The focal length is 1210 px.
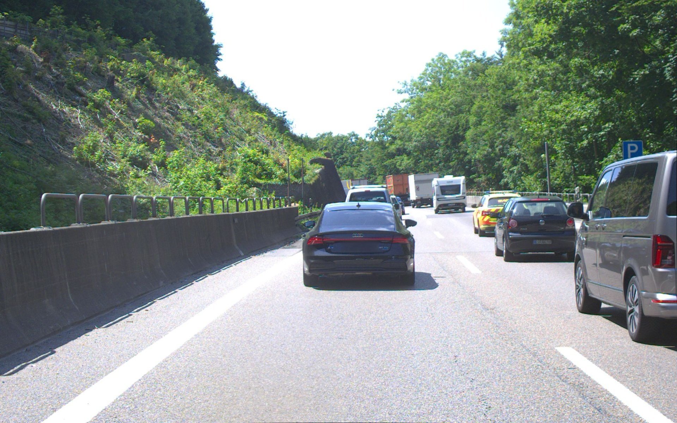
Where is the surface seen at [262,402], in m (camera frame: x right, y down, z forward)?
(-0.55, 1.44, 9.01)

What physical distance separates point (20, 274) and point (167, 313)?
4085 mm

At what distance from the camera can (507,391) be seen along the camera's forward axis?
9455mm

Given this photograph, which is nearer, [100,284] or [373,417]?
[373,417]

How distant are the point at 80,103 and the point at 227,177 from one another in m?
8.25

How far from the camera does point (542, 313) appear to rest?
620 inches

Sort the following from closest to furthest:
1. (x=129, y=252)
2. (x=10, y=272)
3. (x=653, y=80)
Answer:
(x=10, y=272), (x=129, y=252), (x=653, y=80)

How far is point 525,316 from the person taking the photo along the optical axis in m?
15.3

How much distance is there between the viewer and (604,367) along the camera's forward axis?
10.8 m

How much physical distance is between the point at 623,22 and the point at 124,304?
3522cm

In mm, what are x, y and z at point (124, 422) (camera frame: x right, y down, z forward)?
(-1431, 1448, 8172)

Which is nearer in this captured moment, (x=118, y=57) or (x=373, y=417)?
(x=373, y=417)

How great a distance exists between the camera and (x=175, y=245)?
71.2ft

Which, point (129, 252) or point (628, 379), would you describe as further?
point (129, 252)

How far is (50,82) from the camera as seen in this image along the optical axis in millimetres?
60958

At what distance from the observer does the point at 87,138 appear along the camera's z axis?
56.1 m

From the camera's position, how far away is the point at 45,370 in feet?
34.5

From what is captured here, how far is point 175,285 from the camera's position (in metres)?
20.3

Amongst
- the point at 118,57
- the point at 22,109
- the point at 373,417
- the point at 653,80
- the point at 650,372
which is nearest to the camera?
the point at 373,417

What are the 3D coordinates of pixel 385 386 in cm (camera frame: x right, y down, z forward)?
(40, 143, 968)

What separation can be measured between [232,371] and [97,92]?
55.2m

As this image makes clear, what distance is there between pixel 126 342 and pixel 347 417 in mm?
4847

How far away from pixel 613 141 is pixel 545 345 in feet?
163
